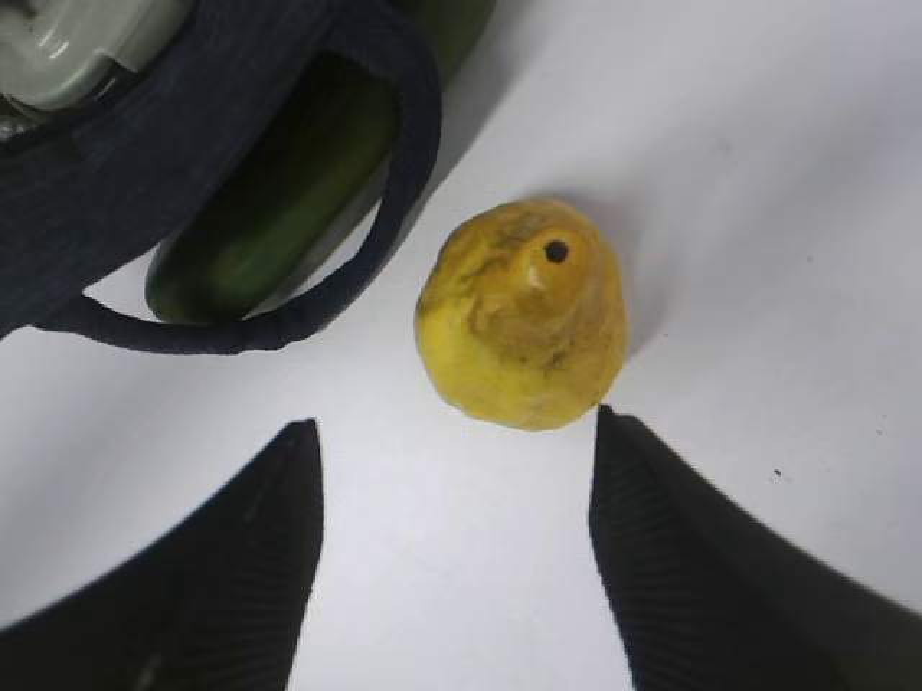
Compare the depth of the yellow pear and the dark green cucumber; which is closer to the camera?
The yellow pear

The yellow pear less wide than 4 cm? (Y/N)
N

